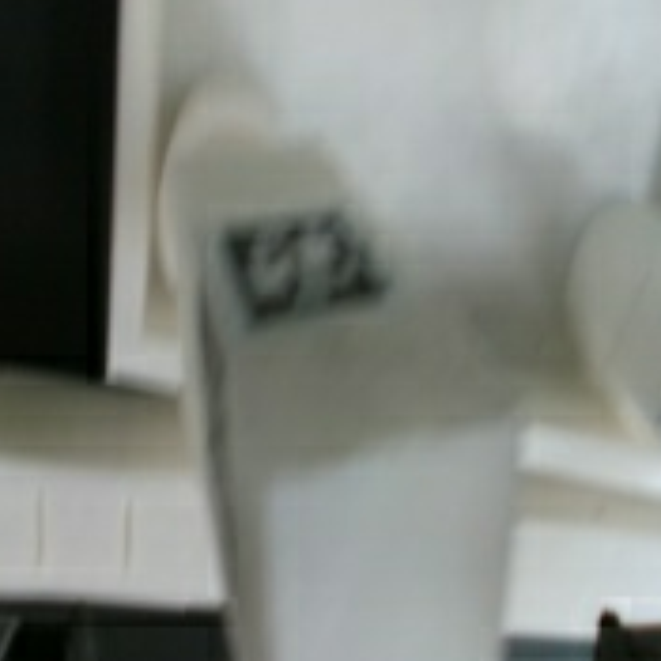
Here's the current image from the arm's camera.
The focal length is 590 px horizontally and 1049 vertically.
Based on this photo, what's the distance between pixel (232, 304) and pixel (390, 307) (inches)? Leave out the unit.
0.8
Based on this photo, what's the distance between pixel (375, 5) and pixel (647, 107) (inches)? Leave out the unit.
3.1
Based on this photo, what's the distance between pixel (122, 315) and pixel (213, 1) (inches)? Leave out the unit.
1.9
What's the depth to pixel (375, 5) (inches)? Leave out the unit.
6.0
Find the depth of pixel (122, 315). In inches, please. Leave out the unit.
5.1
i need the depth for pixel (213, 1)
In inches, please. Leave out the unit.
5.7
